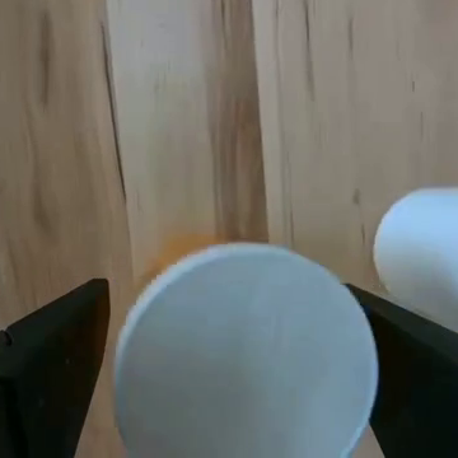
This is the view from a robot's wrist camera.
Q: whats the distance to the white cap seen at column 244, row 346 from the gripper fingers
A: 4.3 cm
